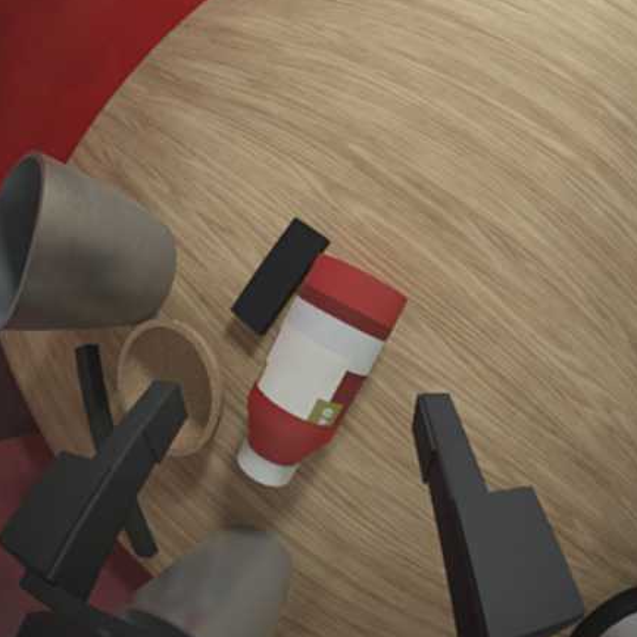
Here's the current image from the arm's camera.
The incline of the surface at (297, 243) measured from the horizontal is 0°.
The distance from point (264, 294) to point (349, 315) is 7 cm.
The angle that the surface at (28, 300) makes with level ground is 90°.
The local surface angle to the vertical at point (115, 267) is 2°.
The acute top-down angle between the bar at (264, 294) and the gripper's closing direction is 55°.
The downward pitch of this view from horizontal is 75°.
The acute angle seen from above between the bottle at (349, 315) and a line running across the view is 62°.
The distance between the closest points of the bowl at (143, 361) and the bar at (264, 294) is 2 cm.
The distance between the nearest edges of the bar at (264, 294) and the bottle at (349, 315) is 1 cm.
